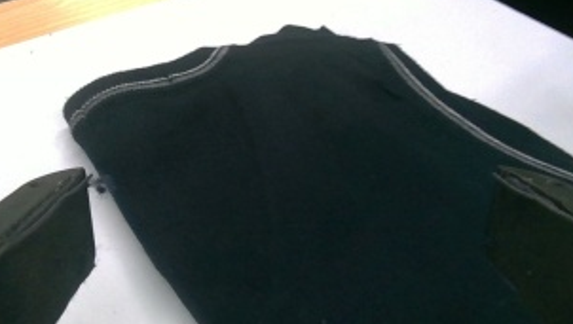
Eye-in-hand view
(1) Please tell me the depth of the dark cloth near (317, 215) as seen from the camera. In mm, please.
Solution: 213 mm
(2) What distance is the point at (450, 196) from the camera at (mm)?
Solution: 240 mm
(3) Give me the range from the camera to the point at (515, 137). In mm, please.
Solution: 279 mm
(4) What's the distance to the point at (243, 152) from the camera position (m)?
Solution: 0.225 m
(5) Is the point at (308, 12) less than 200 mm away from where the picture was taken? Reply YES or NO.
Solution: NO
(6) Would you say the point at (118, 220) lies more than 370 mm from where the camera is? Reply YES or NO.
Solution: NO
